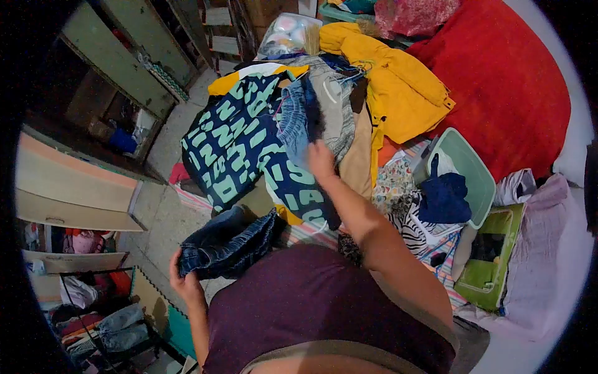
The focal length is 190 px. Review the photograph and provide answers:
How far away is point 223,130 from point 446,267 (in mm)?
1314

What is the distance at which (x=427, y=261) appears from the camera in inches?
30.23

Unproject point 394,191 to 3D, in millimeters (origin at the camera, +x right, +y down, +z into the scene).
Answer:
(376, 14, 776)

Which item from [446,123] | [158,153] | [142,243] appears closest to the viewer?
[446,123]

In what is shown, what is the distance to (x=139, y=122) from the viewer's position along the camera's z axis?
1228mm

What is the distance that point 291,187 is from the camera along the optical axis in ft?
2.139

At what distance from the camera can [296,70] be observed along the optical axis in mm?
668

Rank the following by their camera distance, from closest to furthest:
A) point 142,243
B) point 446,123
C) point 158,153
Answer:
1. point 446,123
2. point 142,243
3. point 158,153

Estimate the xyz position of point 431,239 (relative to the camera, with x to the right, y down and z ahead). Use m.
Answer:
(0.585, 0.246, 0.752)

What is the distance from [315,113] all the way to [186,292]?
640 mm

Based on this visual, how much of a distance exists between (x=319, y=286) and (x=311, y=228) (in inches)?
20.30

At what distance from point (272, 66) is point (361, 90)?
416mm

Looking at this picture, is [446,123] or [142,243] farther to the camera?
[142,243]

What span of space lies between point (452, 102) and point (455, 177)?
1.309 ft

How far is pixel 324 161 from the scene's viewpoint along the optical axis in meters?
0.498

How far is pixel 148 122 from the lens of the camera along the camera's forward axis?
1.371 meters

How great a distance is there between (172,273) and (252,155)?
19.72 inches

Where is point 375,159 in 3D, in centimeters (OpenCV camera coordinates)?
(26.7, -11.4, 72.6)

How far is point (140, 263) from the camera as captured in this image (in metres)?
1.199

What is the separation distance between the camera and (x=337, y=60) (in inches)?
26.04

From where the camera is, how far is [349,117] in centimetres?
60.6

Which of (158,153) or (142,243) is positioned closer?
(142,243)
